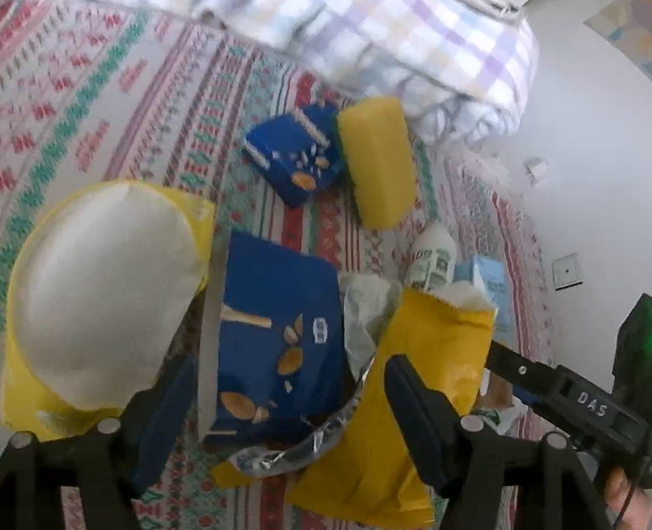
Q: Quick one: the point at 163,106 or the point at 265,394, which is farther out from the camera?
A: the point at 163,106
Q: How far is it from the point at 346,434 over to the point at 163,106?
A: 224 millimeters
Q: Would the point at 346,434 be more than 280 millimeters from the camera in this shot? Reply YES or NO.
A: NO
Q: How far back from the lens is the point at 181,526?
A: 109 millimeters
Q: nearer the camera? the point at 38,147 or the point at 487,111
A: the point at 38,147
